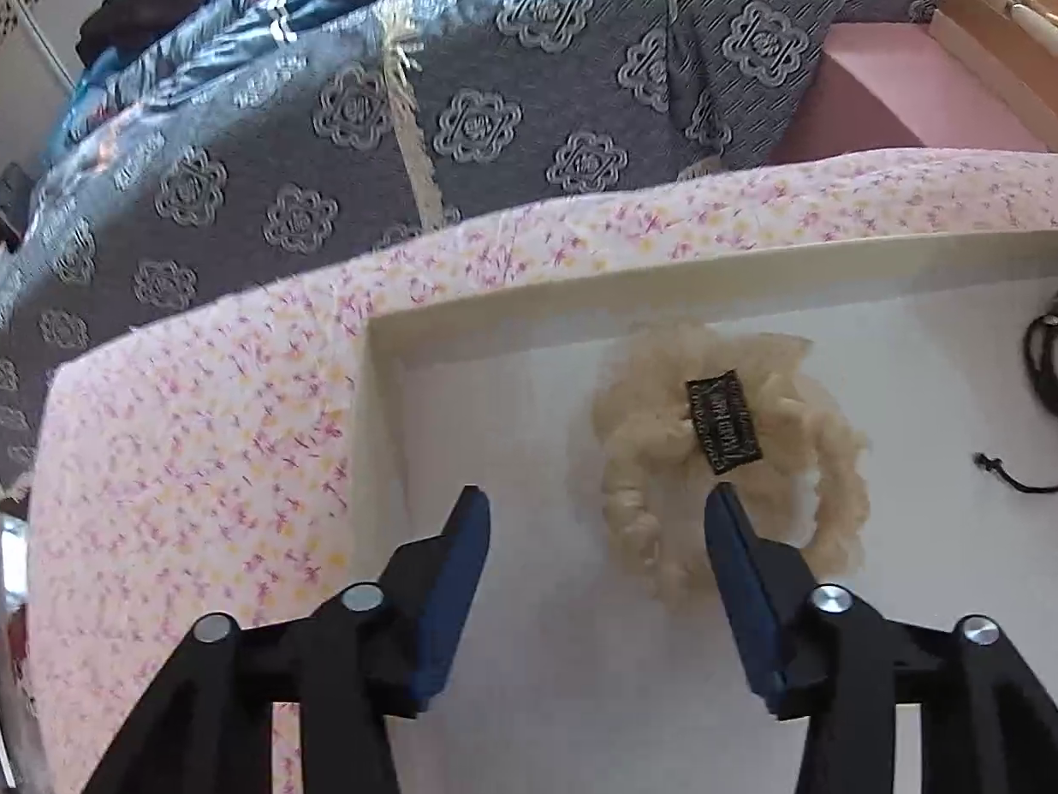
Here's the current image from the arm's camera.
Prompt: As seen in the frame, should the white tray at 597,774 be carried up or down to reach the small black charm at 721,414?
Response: Up

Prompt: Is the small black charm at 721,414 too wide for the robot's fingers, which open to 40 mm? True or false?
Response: False

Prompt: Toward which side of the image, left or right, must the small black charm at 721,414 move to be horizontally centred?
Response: Left

